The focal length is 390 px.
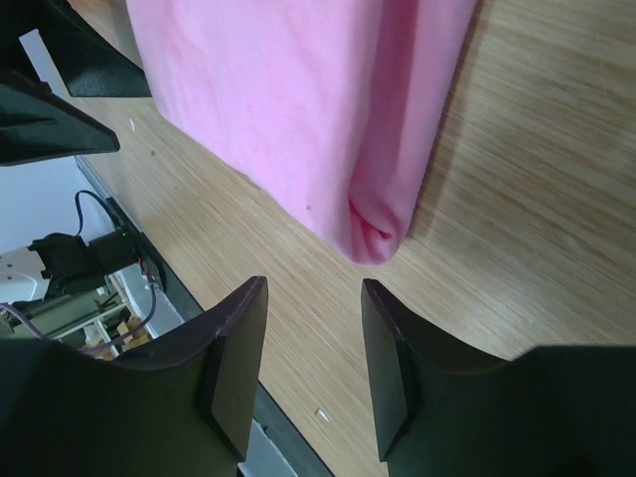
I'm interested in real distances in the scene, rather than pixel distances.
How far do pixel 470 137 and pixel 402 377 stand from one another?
0.086 meters

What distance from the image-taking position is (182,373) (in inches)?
2.35

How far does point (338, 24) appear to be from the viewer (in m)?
0.109

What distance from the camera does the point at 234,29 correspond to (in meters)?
0.159

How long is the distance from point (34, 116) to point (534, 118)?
269mm

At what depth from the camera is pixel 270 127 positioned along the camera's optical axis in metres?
0.160

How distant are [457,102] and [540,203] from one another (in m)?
0.041

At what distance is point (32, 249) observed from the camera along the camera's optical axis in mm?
541

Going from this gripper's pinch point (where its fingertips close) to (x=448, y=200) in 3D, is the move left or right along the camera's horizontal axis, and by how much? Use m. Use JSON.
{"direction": "right", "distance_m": 0.051}

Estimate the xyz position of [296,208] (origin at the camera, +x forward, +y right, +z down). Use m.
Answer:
(0.170, -0.010, -0.013)

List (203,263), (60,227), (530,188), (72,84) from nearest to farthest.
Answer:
(530,188) → (72,84) → (203,263) → (60,227)

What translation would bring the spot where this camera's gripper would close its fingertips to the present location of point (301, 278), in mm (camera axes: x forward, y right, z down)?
(113, -9, 9)

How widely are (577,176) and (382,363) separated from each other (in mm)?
75

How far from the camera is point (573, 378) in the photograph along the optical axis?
0.033 m

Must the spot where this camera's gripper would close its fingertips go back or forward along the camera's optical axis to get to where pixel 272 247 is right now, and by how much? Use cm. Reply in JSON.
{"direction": "forward", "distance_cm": 12.7}

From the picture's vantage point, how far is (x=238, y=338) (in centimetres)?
9.7

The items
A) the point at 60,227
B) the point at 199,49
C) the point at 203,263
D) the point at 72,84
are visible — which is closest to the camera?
the point at 199,49

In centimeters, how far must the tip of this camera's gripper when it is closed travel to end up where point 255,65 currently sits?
8.9

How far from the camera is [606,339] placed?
0.396 feet

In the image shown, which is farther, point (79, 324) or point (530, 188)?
point (79, 324)

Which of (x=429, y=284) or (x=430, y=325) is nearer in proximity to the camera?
(x=430, y=325)

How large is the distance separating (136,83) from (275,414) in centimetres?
37.6

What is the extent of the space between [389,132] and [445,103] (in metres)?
0.021

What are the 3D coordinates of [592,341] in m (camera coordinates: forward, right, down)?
(0.125, 0.089, 0.033)

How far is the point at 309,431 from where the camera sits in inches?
15.53

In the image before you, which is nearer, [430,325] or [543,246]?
[430,325]

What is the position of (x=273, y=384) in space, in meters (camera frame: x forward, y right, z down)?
(0.418, -0.049, 0.157)
